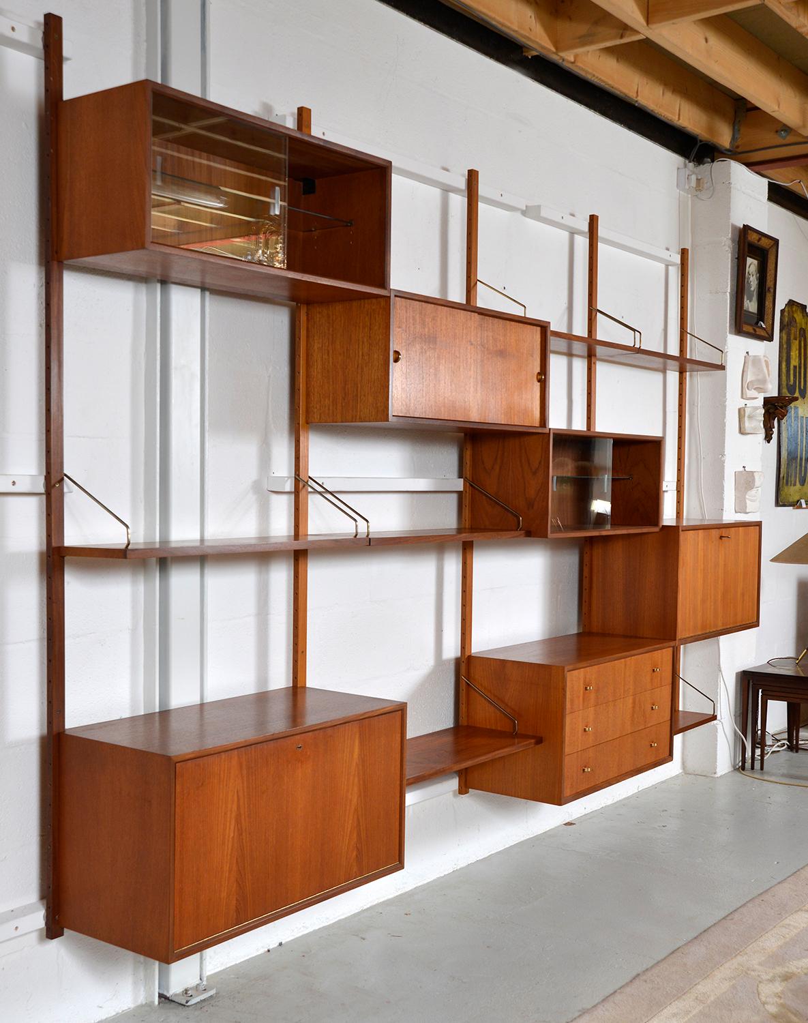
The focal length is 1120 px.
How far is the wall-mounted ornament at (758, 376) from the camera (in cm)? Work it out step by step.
Edge pixels: (756, 355), (756, 399)
True span ~ 23.7 cm
Span in pixels = 399 - 355 = 44 px
Distance = focal length * true span / span in pixels = 1120 * 23.7 / 44 = 603.3 cm
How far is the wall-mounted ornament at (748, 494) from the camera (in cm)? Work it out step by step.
Edge pixels: (748, 470), (746, 514)
True span ~ 23.7 cm
Span in pixels = sqrt((748 - 746)**2 + (514 - 470)**2) = 44 px
Distance = focal length * true span / span in pixels = 1120 * 23.7 / 44 = 603.3 cm
